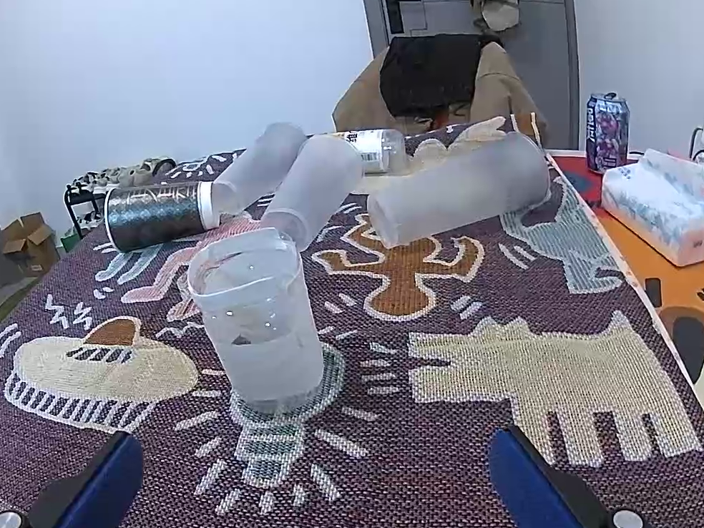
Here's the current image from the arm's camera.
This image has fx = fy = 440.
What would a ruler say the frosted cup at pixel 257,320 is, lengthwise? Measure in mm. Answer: 112 millimeters
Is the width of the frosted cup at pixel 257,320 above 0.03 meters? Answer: yes
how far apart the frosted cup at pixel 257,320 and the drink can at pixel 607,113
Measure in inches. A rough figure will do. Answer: 21 inches
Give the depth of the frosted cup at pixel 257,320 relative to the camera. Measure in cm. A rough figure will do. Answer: 24 centimeters
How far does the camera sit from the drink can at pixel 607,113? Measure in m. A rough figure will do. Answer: 0.45 meters
